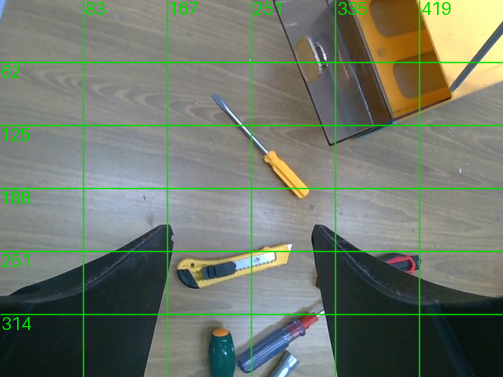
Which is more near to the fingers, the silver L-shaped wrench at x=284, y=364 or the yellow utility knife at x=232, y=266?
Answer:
yellow utility knife
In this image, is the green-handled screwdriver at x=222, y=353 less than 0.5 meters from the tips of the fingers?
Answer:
yes
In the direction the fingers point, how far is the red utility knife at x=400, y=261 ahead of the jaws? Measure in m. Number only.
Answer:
0.109
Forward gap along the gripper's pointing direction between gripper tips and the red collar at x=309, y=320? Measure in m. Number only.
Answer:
0.032
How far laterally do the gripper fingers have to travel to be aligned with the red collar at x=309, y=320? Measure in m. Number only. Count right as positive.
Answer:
0.071
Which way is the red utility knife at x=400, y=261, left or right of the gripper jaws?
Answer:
right
